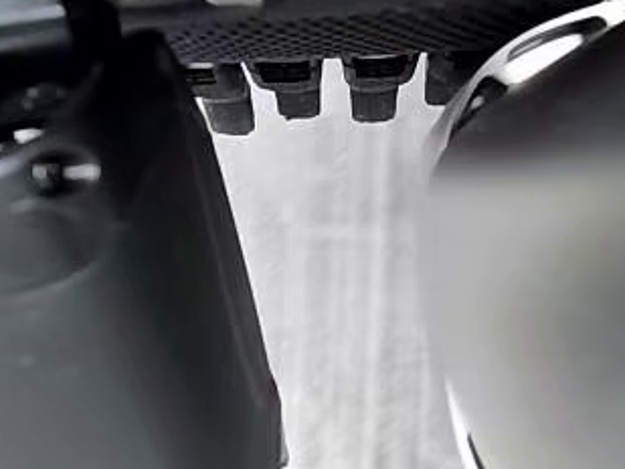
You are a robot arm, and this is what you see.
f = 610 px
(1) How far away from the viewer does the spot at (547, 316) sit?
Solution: Looks like 6.8 cm.
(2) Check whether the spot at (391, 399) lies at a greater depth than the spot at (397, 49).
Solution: Yep.
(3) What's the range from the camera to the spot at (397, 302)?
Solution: It's 64.1 cm away.
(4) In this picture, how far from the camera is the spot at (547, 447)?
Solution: Estimated at 7.2 cm.
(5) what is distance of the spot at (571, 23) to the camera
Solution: Roughly 7.5 cm from the viewpoint.
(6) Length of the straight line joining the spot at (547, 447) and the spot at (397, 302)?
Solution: Straight line: 57.4 cm.
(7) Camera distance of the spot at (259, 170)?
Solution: It's 66.8 cm away.
